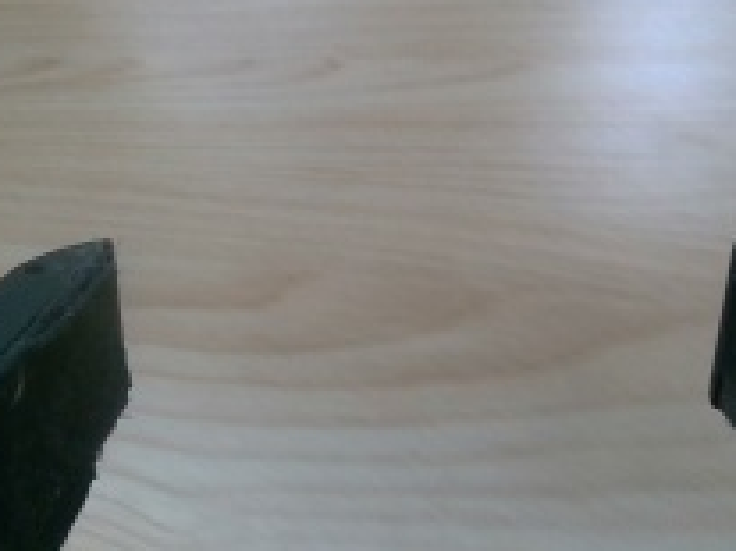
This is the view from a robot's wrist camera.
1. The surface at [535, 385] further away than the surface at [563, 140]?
no
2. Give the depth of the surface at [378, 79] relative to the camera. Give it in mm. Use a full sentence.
From where the picture was taken, the surface at [378, 79] is about 267 millimetres away.
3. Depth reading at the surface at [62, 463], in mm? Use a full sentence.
From the look of it, the surface at [62, 463] is 79 millimetres from the camera.
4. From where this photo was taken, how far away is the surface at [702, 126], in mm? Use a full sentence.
Measured from the camera, the surface at [702, 126] is 229 millimetres away.
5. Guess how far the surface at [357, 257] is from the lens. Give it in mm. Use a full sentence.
Along the camera's viewing axis, the surface at [357, 257] is 217 millimetres out.
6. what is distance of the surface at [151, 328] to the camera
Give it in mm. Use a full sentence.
The distance from the camera to the surface at [151, 328] comes out to 212 millimetres.
